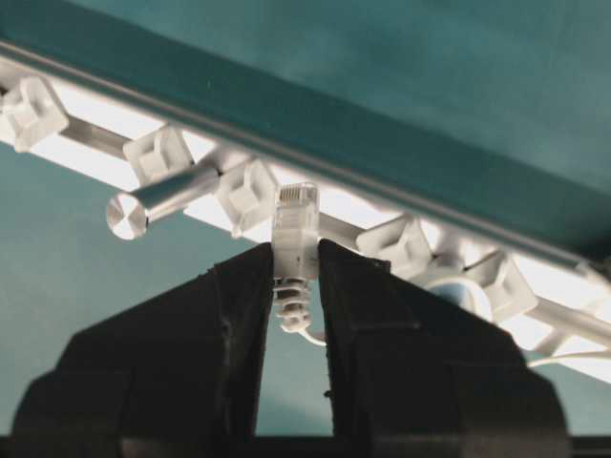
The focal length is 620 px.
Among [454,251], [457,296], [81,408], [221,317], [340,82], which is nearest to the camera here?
[81,408]

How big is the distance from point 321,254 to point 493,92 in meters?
0.096

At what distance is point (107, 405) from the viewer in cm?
7.0

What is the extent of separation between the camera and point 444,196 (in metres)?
0.217

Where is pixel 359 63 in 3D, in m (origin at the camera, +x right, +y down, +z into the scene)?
(0.020, -0.060, 0.214)

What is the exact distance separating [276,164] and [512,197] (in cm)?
8.2

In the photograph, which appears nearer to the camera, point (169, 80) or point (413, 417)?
point (413, 417)

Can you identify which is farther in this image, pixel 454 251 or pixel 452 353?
pixel 454 251

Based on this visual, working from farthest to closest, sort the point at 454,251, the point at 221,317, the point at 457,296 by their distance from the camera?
the point at 454,251 > the point at 457,296 > the point at 221,317

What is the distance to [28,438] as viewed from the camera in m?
0.068

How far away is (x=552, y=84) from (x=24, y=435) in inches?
7.35

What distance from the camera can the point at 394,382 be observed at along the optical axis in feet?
0.249

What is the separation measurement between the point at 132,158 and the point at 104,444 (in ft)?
0.497

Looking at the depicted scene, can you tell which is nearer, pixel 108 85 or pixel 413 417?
pixel 413 417

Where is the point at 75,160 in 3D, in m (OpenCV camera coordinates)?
(-0.079, -0.027, 0.217)

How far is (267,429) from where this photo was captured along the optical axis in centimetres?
26.3

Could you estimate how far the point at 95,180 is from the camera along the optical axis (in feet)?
0.826

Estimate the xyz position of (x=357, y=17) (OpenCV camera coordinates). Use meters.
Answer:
(0.019, -0.075, 0.210)

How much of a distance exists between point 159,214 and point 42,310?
5.60 inches

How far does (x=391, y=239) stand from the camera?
0.191 m

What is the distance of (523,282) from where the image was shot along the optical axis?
0.604ft

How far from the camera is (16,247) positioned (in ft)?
0.889
